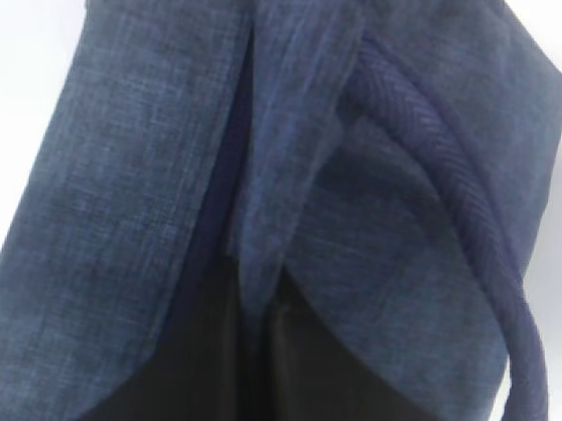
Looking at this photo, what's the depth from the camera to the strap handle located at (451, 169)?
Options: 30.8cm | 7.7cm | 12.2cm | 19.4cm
12.2cm
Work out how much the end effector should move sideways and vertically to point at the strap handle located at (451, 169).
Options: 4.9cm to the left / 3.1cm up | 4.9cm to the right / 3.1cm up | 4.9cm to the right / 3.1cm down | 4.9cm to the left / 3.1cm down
4.9cm to the right / 3.1cm up
